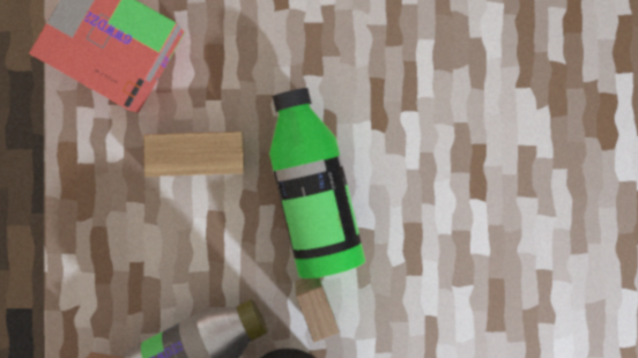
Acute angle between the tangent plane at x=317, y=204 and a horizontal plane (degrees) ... 1°
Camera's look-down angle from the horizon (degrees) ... 86°
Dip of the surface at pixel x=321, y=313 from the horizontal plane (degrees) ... 0°
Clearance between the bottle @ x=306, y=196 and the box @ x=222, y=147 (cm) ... 2.2 centimetres
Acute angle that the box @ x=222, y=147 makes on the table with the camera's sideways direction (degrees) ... 2°
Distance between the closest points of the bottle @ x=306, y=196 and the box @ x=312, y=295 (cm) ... 0.6 centimetres
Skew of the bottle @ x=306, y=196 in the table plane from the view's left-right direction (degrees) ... 77°
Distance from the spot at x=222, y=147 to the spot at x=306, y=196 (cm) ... 8.3 centimetres
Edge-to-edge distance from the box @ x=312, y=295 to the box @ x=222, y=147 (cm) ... 10.1 centimetres
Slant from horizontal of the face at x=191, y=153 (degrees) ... 0°
